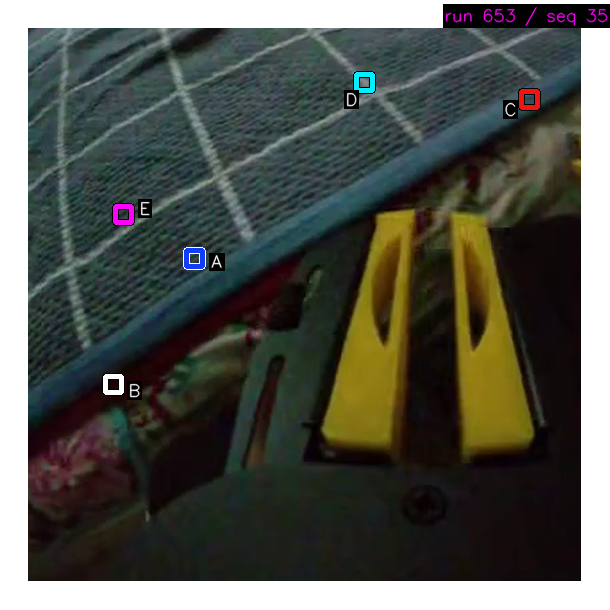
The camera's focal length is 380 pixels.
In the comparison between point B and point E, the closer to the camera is point B.
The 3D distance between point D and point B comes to 50 centimetres.
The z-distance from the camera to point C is 40 centimetres.
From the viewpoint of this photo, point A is 44 centimetres away.
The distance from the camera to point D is 47 centimetres.
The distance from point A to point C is 49 centimetres.
